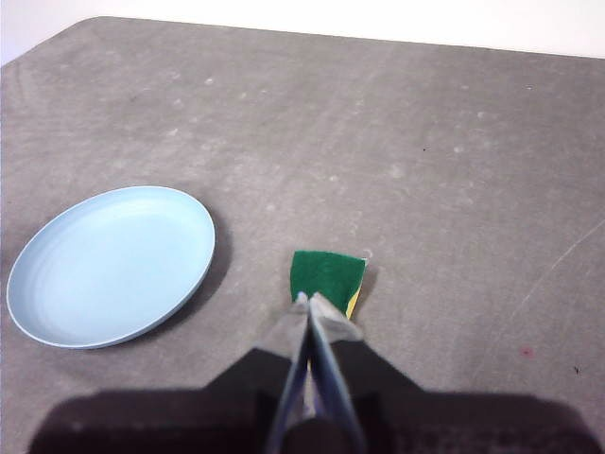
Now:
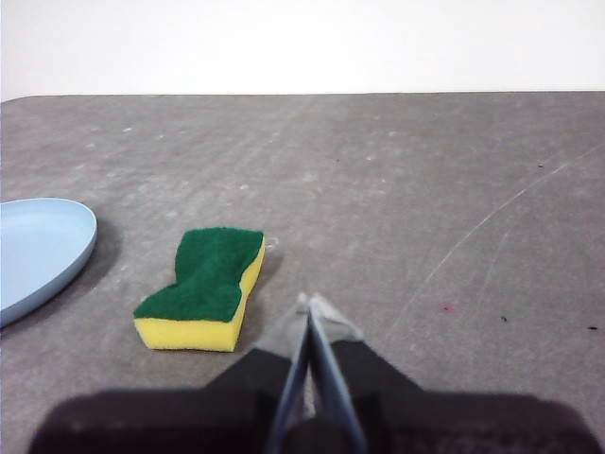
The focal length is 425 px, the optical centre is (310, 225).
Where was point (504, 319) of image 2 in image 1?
[576, 370]
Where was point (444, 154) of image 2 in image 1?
[535, 153]
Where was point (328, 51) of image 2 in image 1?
out of view
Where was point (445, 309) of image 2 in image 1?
[526, 353]
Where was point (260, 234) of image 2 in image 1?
[362, 261]
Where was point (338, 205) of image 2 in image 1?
[427, 214]
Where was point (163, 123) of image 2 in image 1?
[242, 75]
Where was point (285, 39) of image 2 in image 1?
out of view
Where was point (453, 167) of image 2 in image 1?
[543, 174]
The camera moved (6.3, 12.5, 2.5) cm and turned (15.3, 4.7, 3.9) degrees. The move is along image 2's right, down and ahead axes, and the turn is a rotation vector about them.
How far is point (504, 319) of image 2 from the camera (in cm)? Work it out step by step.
Same point in image 1: (576, 370)
Lens distortion: small
Without the rotation = (576, 370) rotated by (-15.3, -4.7, -3.9) degrees = (574, 481)
Shift in y = 481 - 319 = 162 px
Pixels from centre = 481 - 225 = 256 px
Depth = (focal length · move down - pixels from centre · move ahead) / shift = (425 · 12.5 - 256 · 2.5) / 162 = (5312.5 - 640) / 162 = 4672.5 / 162 = 28.8 cm
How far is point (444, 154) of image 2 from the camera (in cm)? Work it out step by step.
Same point in image 1: (535, 153)
Lens distortion: small
Without the rotation = (535, 153) rotated by (-15.3, -4.7, -3.9) degrees = (488, 255)
Shift in y = 255 - 154 = 101 px
Pixels from centre = 255 - 225 = 30 px
Depth = (focal length · move down - pixels from centre · move ahead) / shift = (425 · 12.5 - 30 · 2.5) / 101 = (5312.5 - 75) / 101 = 5237.5 / 101 = 51.9 cm
